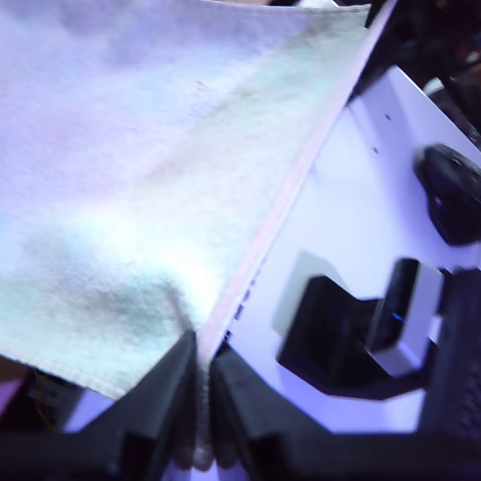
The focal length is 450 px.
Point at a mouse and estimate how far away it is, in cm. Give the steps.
Pixel: (458, 191)
Edges: (444, 145), (476, 242)
Size in the image = √((476 − 444)² + (242 − 145)²) = 102 px
Real size ≈ 11.4 cm
Depth = focal length × real size ÷ size in the image = 450 × 11.4 ÷ 102 = 50.3 cm
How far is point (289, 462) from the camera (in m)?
0.053
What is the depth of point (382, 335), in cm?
28.7
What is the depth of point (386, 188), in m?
0.477
